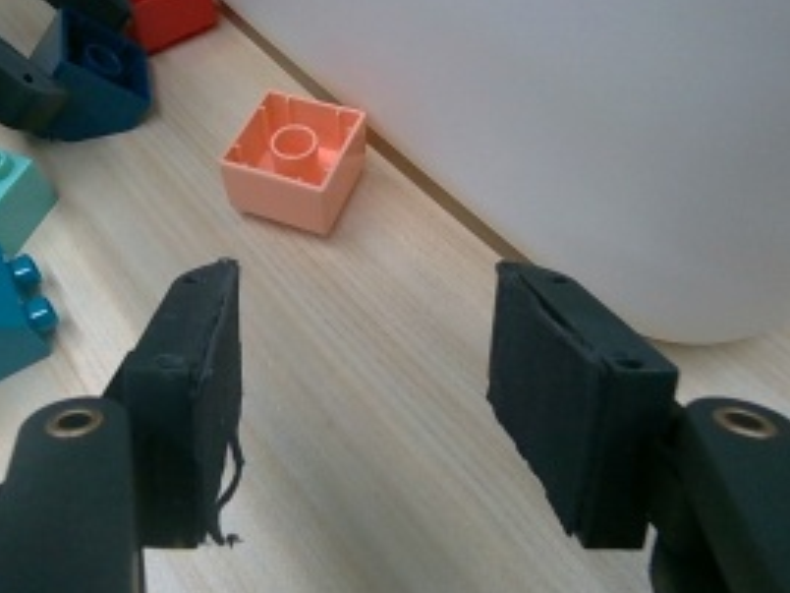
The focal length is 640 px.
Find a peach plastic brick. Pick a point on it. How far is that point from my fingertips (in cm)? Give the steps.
Where the fingertips would meet: at (361, 305), depth ≈ 11.2 cm
Peach plastic brick: at (293, 163), depth ≈ 17.4 cm
Forward = object depth - fingertip depth = 17.4 - 11.2 = 6.2 cm
Right of the fingertips ≈ -1.4 cm
Down from the fingertips ≈ -3.5 cm
Total distance = √(forward² + right² + down²) = √(6.2² + (-1.4)² + (-3.5)²) = 7.3 cm
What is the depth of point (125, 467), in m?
0.061
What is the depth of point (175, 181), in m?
0.203
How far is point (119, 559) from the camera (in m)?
0.050
